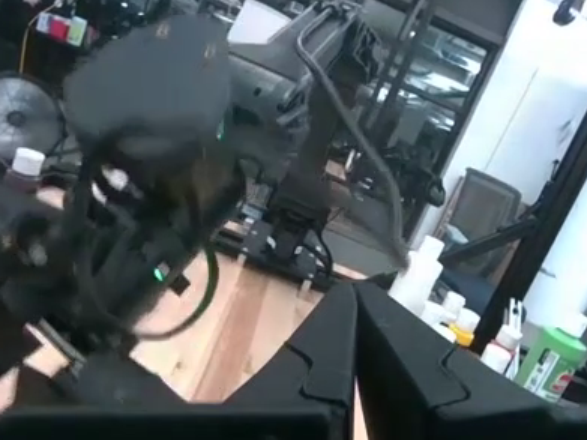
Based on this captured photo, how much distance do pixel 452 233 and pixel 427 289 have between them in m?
2.063

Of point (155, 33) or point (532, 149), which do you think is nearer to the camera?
point (155, 33)

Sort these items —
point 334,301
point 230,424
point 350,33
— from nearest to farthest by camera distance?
point 230,424, point 334,301, point 350,33

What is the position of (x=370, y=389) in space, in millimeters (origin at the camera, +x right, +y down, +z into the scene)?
(14, 31, 89)

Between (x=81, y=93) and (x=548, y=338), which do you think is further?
(x=548, y=338)

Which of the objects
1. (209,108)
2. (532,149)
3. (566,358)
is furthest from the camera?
(532,149)

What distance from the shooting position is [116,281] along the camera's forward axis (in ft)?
0.782

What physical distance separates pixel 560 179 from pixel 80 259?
0.709m

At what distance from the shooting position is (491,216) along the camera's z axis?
3.289 meters

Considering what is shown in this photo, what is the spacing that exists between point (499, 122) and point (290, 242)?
4.251 m

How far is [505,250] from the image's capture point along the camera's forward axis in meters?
0.837

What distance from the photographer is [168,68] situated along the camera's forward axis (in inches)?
8.15

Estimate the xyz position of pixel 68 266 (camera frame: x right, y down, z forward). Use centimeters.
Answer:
(-10.0, 2.1, 22.1)

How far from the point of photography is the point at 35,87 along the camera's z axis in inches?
128.10

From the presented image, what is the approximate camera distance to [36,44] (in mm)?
4165

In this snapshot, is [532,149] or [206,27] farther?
[532,149]

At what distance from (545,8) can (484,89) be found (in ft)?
2.946

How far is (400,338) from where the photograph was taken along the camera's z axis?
0.254 feet

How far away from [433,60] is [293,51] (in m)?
4.535

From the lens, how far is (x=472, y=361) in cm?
6.9

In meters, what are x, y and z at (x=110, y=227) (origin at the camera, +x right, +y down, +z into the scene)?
(-0.086, 0.003, 0.233)

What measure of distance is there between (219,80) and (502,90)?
4789 mm

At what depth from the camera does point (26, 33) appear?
13.739ft
